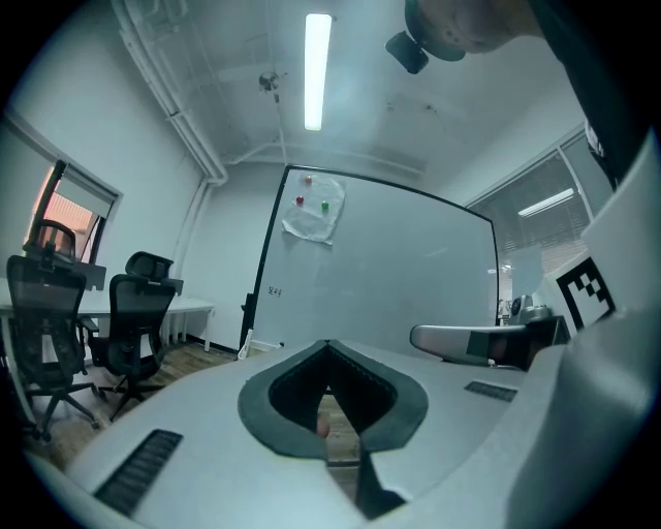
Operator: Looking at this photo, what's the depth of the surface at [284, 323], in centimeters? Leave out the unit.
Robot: 51.2
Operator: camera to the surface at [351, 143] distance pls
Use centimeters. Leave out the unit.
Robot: 219.4
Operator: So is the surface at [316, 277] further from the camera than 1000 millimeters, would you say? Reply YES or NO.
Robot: NO
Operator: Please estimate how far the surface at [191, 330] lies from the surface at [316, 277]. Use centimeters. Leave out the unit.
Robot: 274.4
